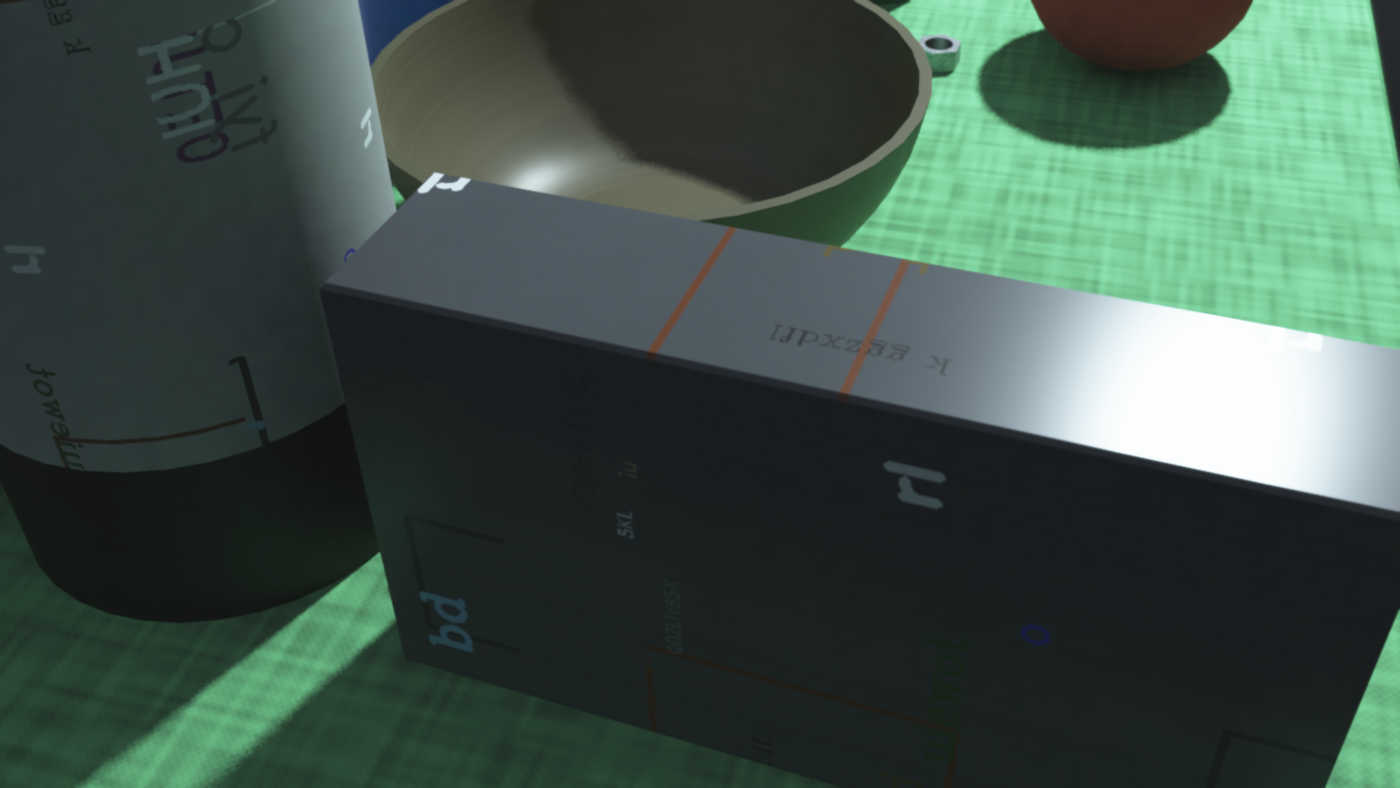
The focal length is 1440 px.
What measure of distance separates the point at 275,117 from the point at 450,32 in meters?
0.158

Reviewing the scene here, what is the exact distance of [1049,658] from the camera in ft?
0.694

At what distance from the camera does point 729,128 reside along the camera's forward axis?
1.333 feet

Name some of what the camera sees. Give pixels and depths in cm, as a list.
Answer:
- nut (941, 52): 45.1 cm

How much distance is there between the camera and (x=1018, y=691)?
21.8cm

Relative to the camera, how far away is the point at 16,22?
0.670 feet

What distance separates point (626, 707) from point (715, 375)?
0.271 ft

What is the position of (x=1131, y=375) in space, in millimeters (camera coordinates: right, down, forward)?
(59, -3, 197)

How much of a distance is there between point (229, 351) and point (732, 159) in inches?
7.42

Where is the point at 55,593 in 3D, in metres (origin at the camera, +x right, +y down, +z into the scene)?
(-0.130, 0.040, 0.290)

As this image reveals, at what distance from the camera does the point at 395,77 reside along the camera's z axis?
36.3 cm

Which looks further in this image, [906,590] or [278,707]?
[278,707]

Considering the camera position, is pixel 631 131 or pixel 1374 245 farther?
pixel 631 131

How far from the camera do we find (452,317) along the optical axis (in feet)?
0.699

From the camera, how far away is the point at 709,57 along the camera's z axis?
0.408 m

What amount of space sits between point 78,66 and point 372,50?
21.7cm

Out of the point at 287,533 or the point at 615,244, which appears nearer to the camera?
the point at 615,244

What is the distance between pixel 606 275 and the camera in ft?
0.719
